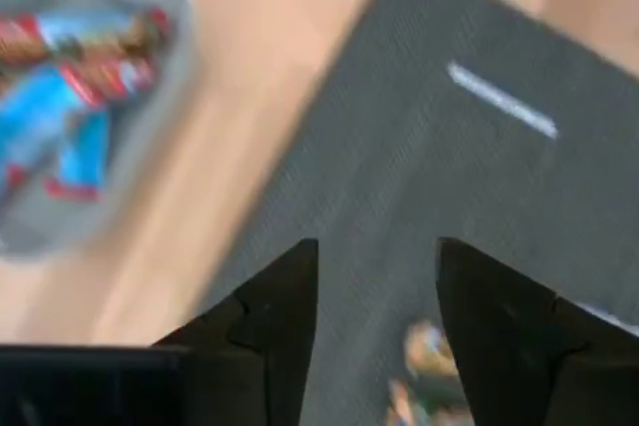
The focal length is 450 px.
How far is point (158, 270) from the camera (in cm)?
32.9
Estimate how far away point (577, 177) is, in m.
0.39
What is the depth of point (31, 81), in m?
0.29
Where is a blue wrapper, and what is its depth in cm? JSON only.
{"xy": [75, 183], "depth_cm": 30.4}
